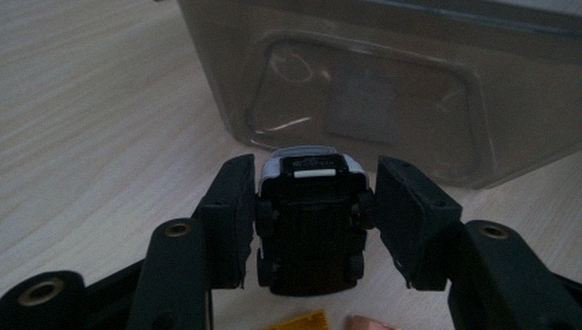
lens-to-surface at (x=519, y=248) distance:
6 cm.
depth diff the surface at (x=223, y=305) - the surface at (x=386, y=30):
6 cm.
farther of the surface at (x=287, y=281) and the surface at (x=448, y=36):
The surface at (x=287, y=281).
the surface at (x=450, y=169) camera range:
18 cm.
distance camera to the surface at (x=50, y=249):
17 cm.
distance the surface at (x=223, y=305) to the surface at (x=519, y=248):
14 cm.
